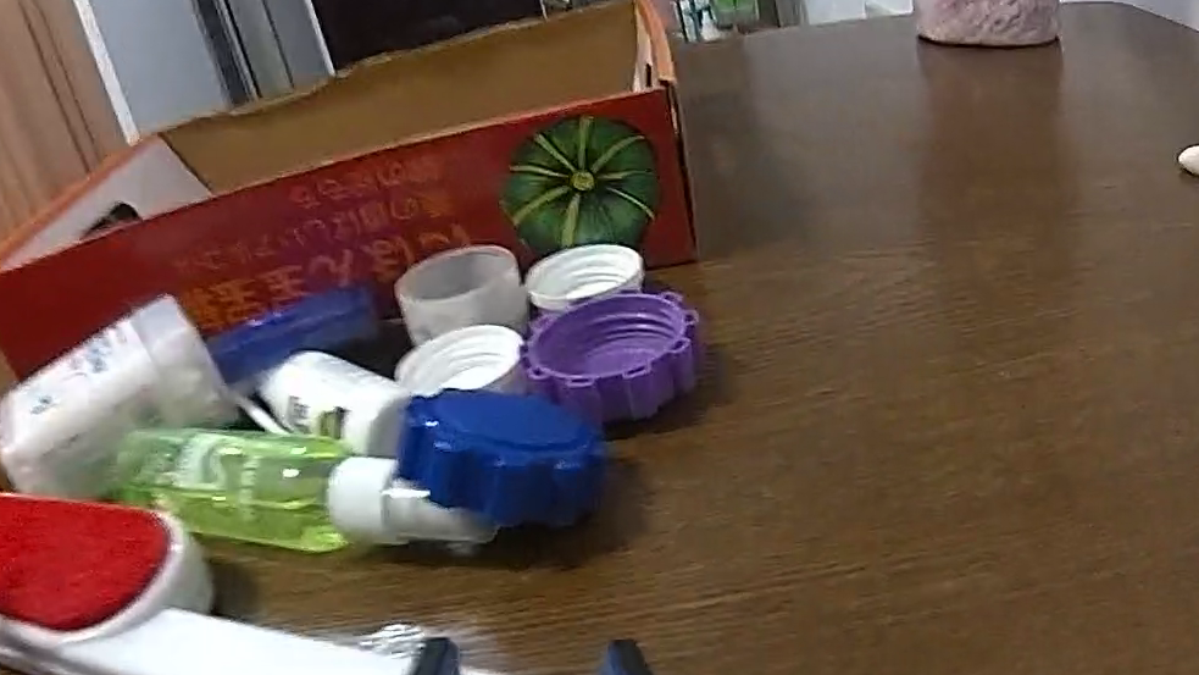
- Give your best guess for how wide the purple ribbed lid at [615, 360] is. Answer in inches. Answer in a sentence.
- The true width of the purple ribbed lid at [615, 360] is 2.0 inches.
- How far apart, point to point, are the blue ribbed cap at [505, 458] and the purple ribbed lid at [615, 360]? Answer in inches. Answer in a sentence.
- Measured in 3D, the distance from the blue ribbed cap at [505, 458] to the purple ribbed lid at [615, 360] is 2.8 inches.
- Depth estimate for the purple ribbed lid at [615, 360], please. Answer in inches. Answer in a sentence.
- Seen from the camera, the purple ribbed lid at [615, 360] lies at a depth of 10.6 inches.
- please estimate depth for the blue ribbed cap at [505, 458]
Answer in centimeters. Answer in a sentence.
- In this image, the depth of the blue ribbed cap at [505, 458] is roughly 21.1 centimeters.
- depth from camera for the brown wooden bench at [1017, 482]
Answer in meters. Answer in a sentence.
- The camera is separated from the brown wooden bench at [1017, 482] by 0.206 meters.
